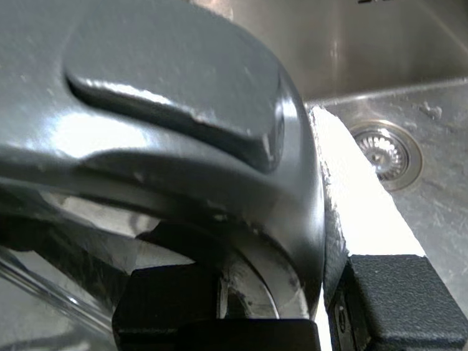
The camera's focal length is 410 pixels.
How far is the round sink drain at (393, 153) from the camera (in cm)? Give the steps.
Actual size ≈ 10.4 cm
Endpoints: (373, 121), (411, 182)
Size in the image = √((411 - 373)² + (182 - 121)²) = 72 px
Distance = focal length · actual size / size in the image = 410 · 10.4 / 72 = 59.2 cm
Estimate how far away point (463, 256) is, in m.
0.491
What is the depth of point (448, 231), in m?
0.509
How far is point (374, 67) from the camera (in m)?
0.593
